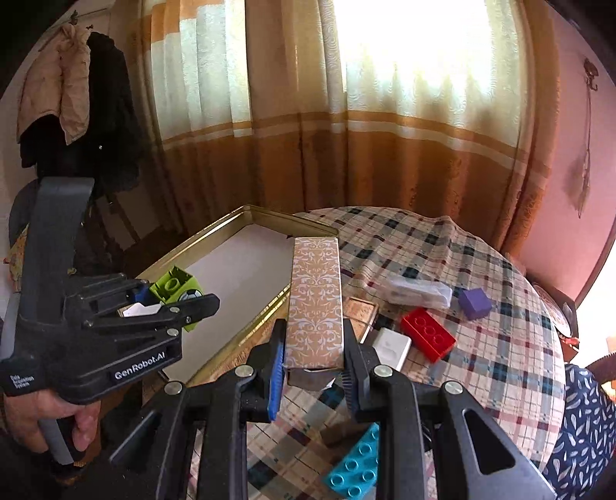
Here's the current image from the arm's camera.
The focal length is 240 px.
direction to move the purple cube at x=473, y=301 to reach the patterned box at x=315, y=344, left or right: left
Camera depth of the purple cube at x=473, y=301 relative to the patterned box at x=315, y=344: farther.
